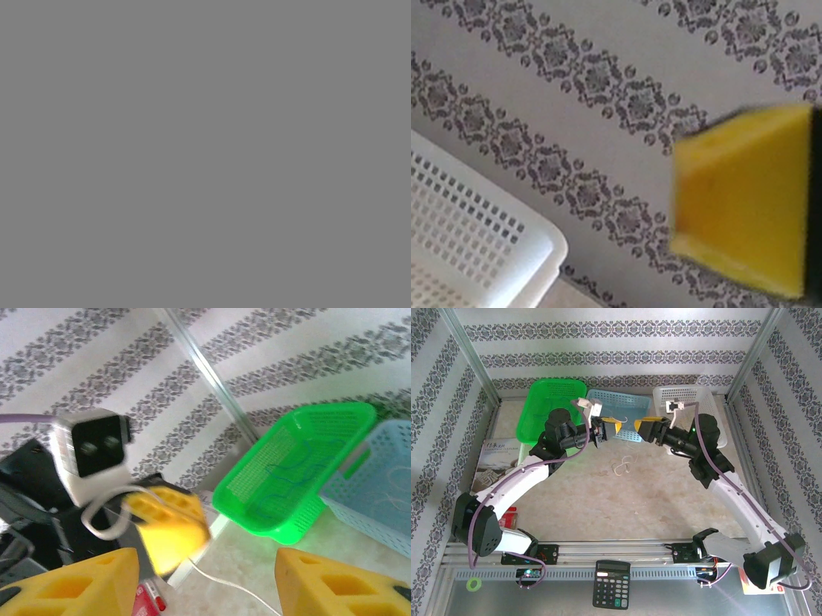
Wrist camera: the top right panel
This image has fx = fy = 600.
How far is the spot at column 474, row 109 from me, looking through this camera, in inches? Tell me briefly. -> Its depth is about 30.3 in.
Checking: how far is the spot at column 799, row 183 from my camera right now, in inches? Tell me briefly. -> That's 6.9 in.
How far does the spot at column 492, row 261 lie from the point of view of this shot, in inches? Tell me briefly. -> That's 23.1 in.
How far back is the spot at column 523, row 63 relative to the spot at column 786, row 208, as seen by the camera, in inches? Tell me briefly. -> The spot at column 523, row 63 is farther by 22.1 in.
